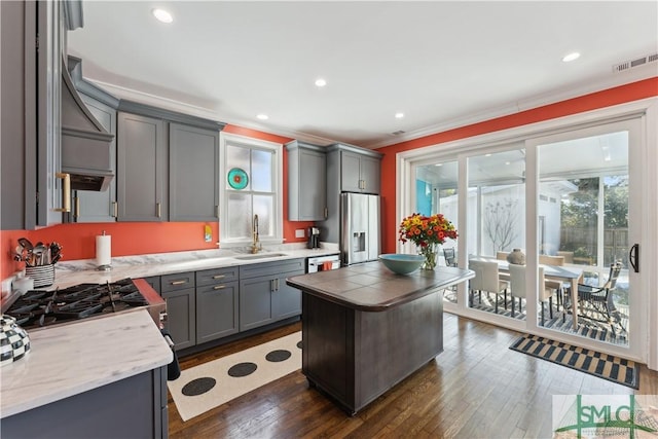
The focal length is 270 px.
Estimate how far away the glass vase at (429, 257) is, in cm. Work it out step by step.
Edges: (428, 245), (428, 270)
Physical span ≈ 23.5 cm
Span in the image = 270 - 245 = 25 px
Depth = focal length · physical span / span in the image = 270 · 23.5 / 25 = 253.8 cm
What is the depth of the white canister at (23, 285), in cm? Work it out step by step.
Edges: (12, 285), (34, 285)
Physical span ≈ 15.1 cm
Span in the image = 34 - 12 = 22 px
Depth = focal length · physical span / span in the image = 270 · 15.1 / 22 = 185.3 cm
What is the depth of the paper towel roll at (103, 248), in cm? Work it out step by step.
Edges: (103, 234), (103, 266)
Physical span ≈ 30.6 cm
Span in the image = 266 - 234 = 32 px
Depth = focal length · physical span / span in the image = 270 · 30.6 / 32 = 258.2 cm
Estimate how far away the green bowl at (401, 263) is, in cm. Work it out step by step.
Edges: (380, 260), (424, 260)
Physical span ≈ 38.6 cm
Span in the image = 424 - 380 = 44 px
Depth = focal length · physical span / span in the image = 270 · 38.6 / 44 = 236.9 cm
